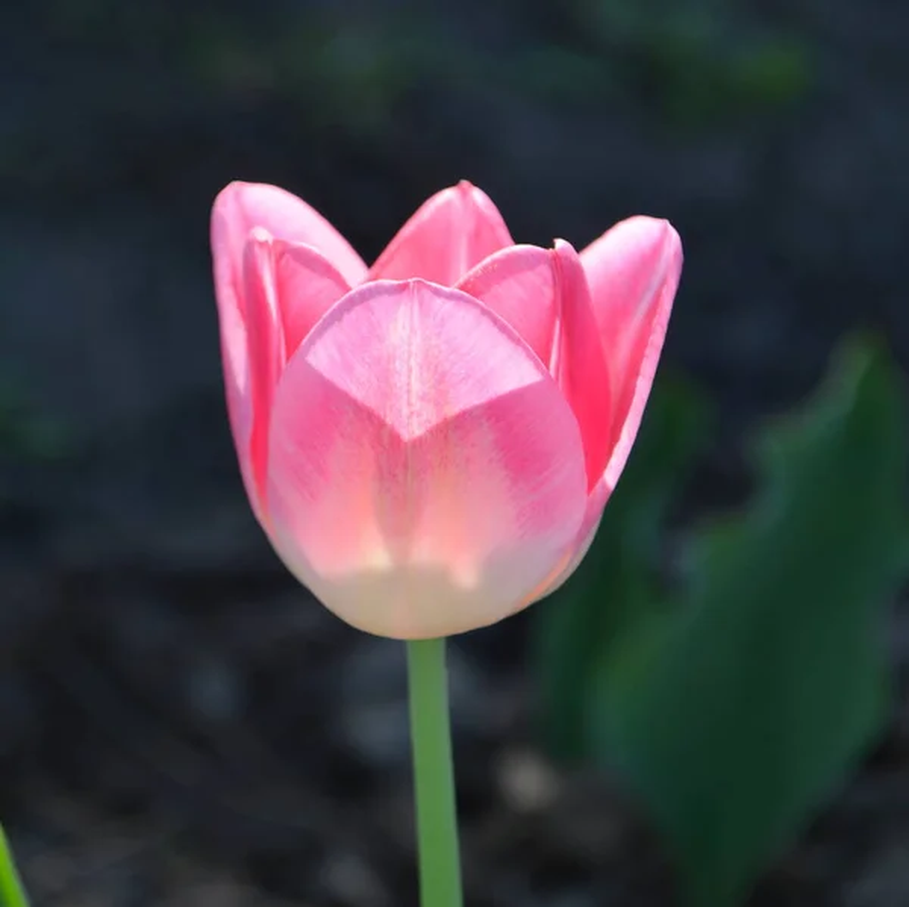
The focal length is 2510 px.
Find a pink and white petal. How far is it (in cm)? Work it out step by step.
Location: (420, 462)
Endpoints: (390, 283), (450, 632)
Apparent size = √((450 - 390)² + (632 - 283)²) = 354 px
True size ≈ 4.5 cm
Depth = focal length · true size / apparent size = 2510 · 4.5 / 354 = 31.9 cm
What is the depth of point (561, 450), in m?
0.32
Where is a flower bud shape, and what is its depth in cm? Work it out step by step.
Location: (435, 400)
Endpoints: (226, 391), (644, 405)
Apparent size = √((644 - 226)² + (405 - 391)²) = 418 px
True size ≈ 5.5 cm
Depth = focal length · true size / apparent size = 2510 · 5.5 / 418 = 33.0 cm
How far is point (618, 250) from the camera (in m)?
0.35
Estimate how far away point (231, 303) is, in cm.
33.7
